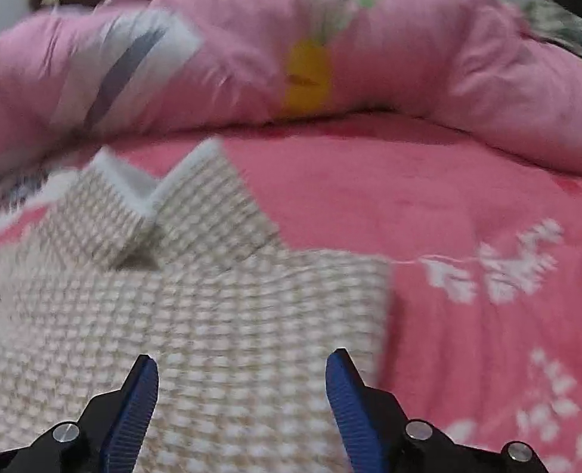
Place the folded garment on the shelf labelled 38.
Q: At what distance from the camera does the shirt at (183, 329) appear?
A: Roughly 21.5cm from the viewpoint.
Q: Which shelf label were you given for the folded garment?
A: Shelf 38
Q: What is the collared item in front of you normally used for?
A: It is normally worn as clothing on the upper body.
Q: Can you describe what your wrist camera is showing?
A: A small-checked beige and white garment with a collar lies on a pink patterned bed cover, with bunched pink fabric behind it and my dark gripper fingers at the bottom edge.
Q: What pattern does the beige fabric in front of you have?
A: Small beige and white checks
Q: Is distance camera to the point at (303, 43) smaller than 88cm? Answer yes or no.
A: yes
